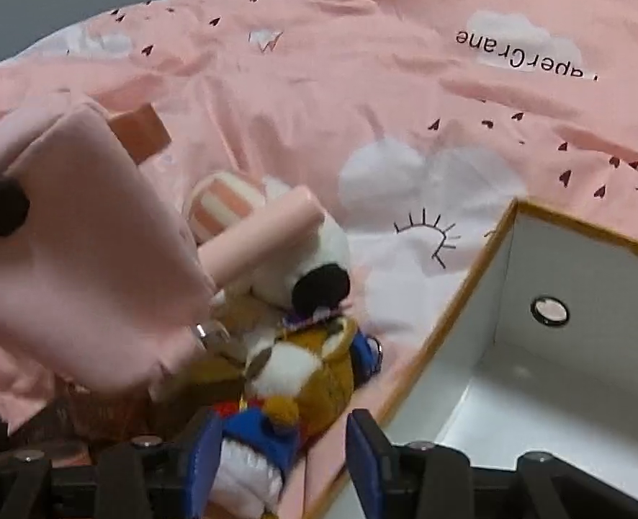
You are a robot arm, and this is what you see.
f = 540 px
the spot at pixel <235, 419> observed depth: 27 cm
distance camera to the spot at pixel <256, 260>: 31 cm
distance camera to the spot at pixel <584, 205>: 40 cm
the spot at pixel <584, 205> ↔ the spot at pixel <556, 3> distance: 39 cm
lens-to-spot at pixel <404, 182> distance: 41 cm
